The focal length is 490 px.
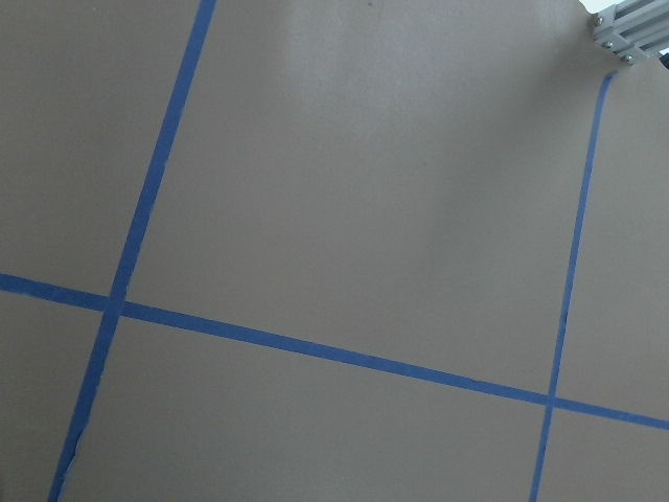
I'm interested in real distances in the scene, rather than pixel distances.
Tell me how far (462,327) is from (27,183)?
0.346m

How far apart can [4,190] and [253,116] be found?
0.545ft

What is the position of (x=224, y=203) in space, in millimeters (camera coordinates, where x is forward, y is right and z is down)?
(346, -79, -36)

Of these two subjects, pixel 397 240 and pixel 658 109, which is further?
pixel 658 109

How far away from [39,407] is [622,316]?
0.535 metres

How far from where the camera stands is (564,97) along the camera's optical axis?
0.490 meters

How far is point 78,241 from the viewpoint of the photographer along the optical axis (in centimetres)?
30.8

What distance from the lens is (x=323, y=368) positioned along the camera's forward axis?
14.70 inches

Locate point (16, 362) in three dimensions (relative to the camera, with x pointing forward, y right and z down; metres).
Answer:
(0.292, -0.192, 0.065)

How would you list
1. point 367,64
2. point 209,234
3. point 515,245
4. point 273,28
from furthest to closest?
1. point 515,245
2. point 367,64
3. point 273,28
4. point 209,234

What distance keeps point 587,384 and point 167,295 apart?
0.417 metres

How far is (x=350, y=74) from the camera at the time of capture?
391mm

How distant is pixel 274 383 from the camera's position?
357 mm

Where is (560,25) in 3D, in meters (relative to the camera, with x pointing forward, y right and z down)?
(0.490, 0.228, -0.231)

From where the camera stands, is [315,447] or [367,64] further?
[367,64]

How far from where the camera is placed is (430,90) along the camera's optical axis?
42.2 cm

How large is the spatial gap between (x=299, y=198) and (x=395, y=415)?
0.193 m

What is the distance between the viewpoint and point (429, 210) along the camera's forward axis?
0.418 meters

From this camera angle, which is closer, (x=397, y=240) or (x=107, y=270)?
(x=107, y=270)

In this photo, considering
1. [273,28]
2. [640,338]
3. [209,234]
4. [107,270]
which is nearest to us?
[107,270]

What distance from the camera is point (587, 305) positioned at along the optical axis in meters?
0.495

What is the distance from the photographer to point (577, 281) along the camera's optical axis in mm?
489

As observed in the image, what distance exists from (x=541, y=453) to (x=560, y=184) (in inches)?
10.29
